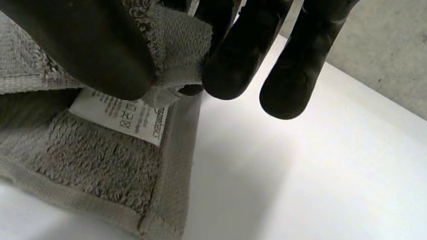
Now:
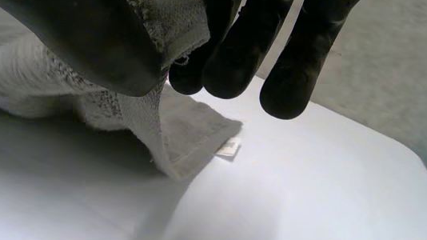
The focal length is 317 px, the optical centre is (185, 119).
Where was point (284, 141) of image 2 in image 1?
[374, 143]
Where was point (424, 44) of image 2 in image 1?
out of view
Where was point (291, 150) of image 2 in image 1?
[386, 157]
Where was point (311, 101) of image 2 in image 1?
[392, 100]
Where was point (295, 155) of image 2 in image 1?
[393, 165]
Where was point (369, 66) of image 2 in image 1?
out of view
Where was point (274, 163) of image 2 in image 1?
[370, 173]
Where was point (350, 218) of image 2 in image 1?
out of view
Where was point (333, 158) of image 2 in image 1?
out of view
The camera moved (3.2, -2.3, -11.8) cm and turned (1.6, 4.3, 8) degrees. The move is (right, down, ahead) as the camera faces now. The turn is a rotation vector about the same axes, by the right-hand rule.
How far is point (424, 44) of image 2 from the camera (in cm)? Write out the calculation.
In image 1: out of view, so can't triangulate
Depth: about 56.1 cm
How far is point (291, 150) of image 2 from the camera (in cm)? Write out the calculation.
In image 1: (386, 157)
Lens distortion: small
Corrected for the turn = (386, 157) rotated by (-1.6, -4.3, -8) degrees = (358, 139)
Parallax in x = 358 - 291 = 67 px
Pixels from centre = 358 - 185 = 173 px
Depth = (focal length * move right - pixels from centre * move ahead) / parallax = (317 * 3.2 - 173 * (-11.8)) / 67 = (1014.4 - (-2041.4)) / 67 = 3055.8 / 67 = 45.6 cm
